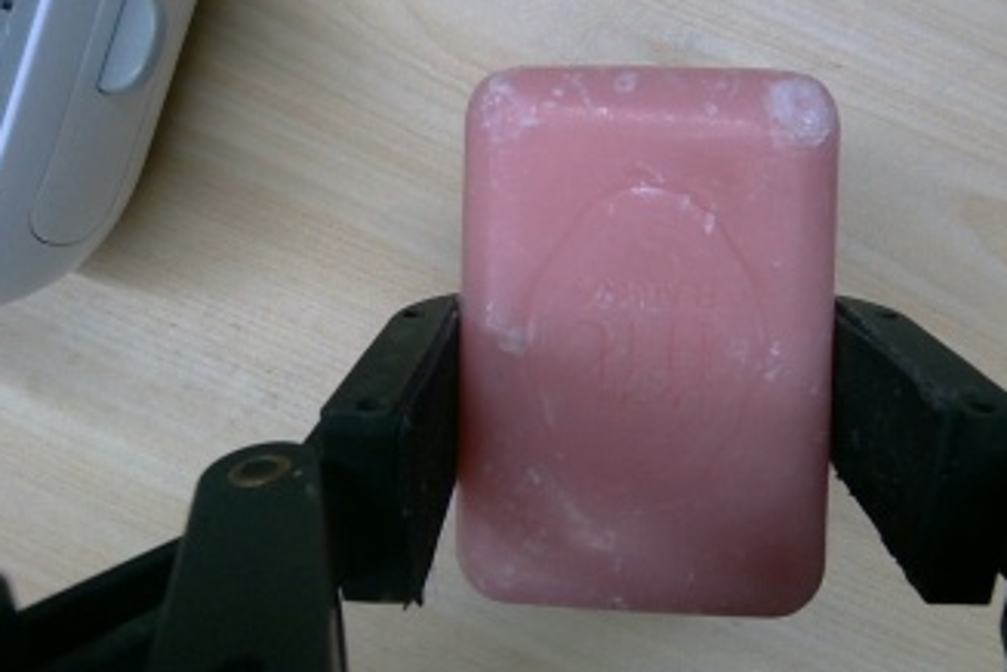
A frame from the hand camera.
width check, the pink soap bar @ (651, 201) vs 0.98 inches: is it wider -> Yes
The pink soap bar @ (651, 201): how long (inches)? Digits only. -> 2.6
